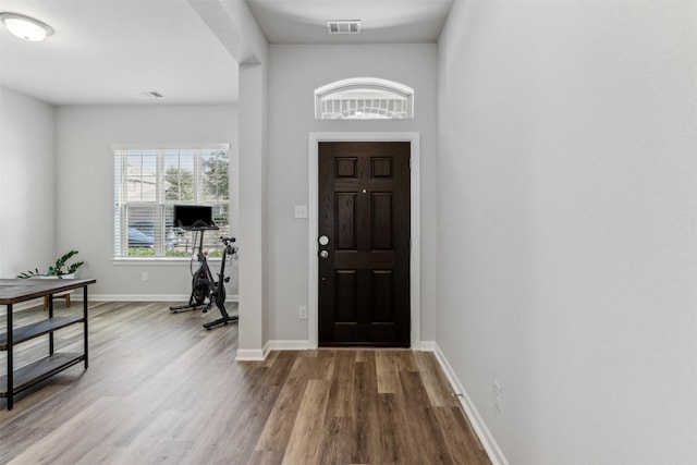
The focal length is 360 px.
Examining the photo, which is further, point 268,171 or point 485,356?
point 268,171

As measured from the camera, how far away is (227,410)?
2.38 metres

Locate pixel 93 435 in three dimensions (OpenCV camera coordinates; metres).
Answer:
(-1.47, 1.16, 2.09)

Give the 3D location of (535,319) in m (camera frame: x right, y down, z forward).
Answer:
(0.74, 0.35, 1.45)

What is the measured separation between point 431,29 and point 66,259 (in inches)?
233

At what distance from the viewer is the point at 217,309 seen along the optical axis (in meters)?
5.17

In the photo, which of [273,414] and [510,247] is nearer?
[510,247]

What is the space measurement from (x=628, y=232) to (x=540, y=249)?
485 mm

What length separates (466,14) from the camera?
248 centimetres

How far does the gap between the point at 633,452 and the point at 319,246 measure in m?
2.85

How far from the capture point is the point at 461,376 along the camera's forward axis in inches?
100

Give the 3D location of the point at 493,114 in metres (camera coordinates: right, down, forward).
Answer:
(0.76, -0.62, 1.92)

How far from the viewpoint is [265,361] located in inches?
128

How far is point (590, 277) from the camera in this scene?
108 cm

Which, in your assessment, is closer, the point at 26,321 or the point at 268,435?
the point at 268,435

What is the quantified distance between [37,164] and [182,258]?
2.42 metres

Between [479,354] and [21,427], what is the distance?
275cm

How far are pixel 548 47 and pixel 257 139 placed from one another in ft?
8.15

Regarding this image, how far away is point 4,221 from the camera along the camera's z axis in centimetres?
487

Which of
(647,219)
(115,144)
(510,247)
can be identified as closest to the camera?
(647,219)

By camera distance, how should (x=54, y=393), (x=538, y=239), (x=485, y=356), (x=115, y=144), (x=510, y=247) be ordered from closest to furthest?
(x=538, y=239) → (x=510, y=247) → (x=485, y=356) → (x=54, y=393) → (x=115, y=144)

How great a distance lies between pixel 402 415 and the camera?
2299 millimetres

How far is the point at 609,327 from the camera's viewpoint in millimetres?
1001
